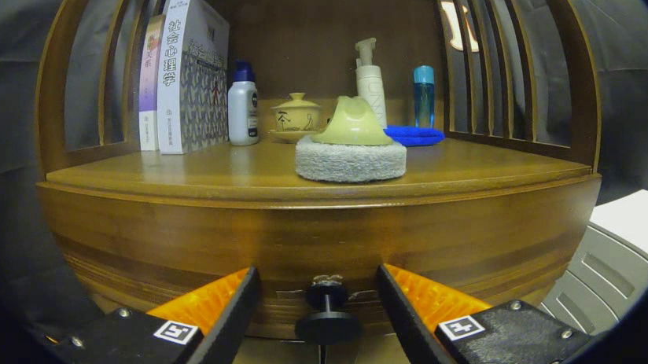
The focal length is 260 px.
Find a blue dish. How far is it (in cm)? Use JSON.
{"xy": [414, 136], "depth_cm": 32.9}
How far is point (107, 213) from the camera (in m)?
0.134
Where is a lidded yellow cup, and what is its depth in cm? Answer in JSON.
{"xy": [296, 115], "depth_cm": 35.2}
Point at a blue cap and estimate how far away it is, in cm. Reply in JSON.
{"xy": [244, 73], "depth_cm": 33.5}
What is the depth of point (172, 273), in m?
0.140
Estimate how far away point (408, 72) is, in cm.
46.4
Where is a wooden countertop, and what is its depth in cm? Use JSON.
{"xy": [182, 170], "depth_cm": 18.5}
